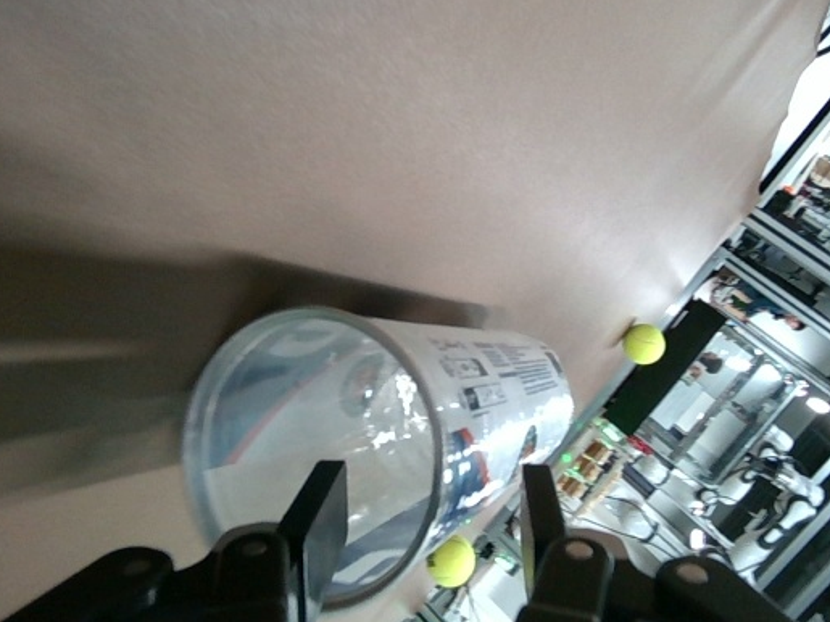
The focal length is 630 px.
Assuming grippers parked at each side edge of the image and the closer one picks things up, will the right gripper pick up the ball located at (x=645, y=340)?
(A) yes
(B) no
A
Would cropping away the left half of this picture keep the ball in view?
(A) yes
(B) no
A
